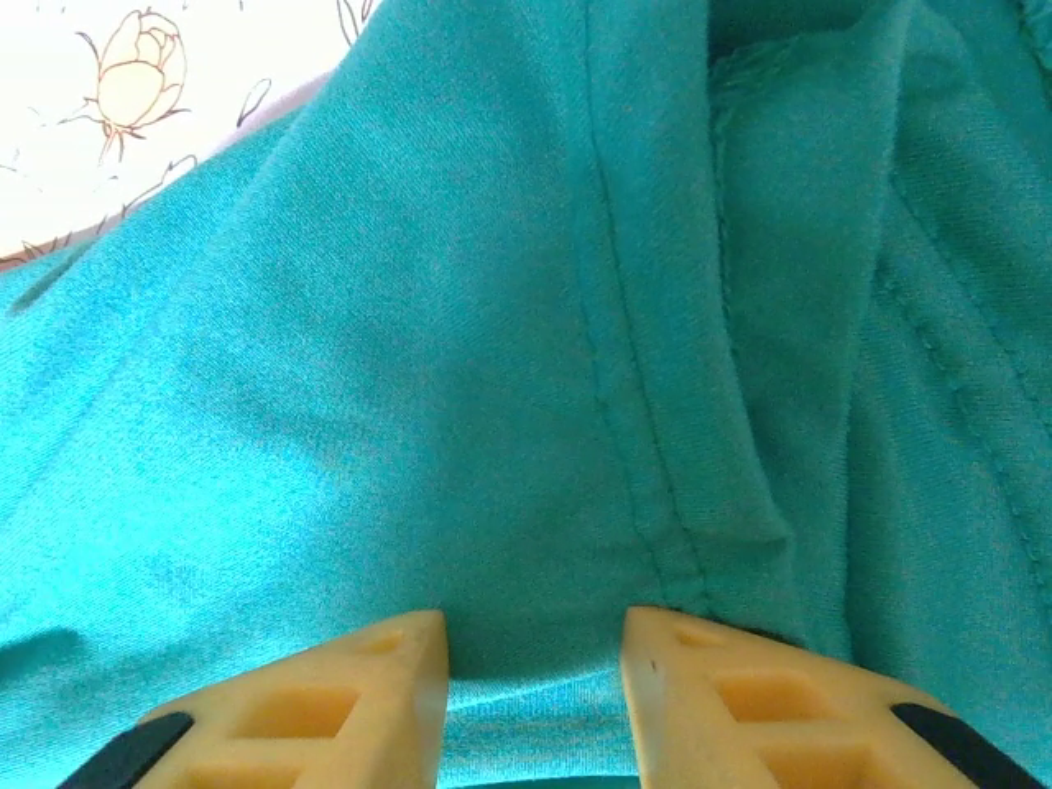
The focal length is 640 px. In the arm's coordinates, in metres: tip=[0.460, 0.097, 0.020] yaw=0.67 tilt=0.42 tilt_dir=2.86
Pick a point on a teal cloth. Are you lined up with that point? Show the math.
Teal cloth: pixel (604, 308)
Spot straight below the gripper: (539, 638)
Gap right in the image ≈ 0.009 m
Gap up in the image ≈ 0.047 m
Image right, in the arm's axes = (cos(yaw), sin(yaw)) = (cos(0.67), sin(0.67)) = (0.784, 0.621)
Image up, in the arm's axes = (-sin(yaw), cos(yaw)) = (-0.621, 0.784)
Move = gap right × image right + gap up × image up = 0.009 × (0.784, 0.621) + 0.047 × (-0.621, 0.784) = (-0.022, 0.042) m
Goal = tip + move = (0.460, 0.097) + (-0.022, 0.042) = (0.438, 0.139) m
Length of the move = √((-0.022)² + 0.042²) = 0.047 m
Lined up (within 0.02 m)? 0.047 ≥ 0.02, so no
